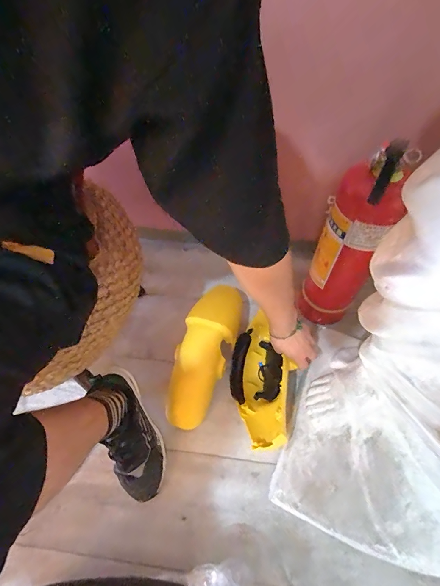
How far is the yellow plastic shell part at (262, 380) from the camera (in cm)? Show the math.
Opposite edges: (267, 319), (252, 447)
Real span ≈ 28.4 cm
Span in pixels = √((267 - 252)² + (447 - 319)²) = 129 px
Focal length ≈ 310 px
Depth = focal length · real span / span in pixels = 310 · 28.4 / 129 = 68.2 cm
